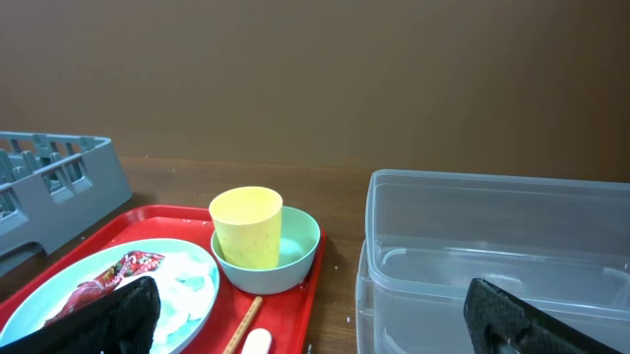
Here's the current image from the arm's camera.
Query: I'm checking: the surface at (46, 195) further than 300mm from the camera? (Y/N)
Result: Y
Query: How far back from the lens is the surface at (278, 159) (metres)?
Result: It's roughly 0.66m from the lens.
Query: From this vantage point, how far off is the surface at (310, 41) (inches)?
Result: The surface at (310, 41) sits about 22in away.
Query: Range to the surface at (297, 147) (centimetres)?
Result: Depth: 64cm.
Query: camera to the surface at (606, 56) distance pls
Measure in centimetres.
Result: I'd estimate 47cm.
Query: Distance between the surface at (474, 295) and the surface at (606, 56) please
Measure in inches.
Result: ~23in
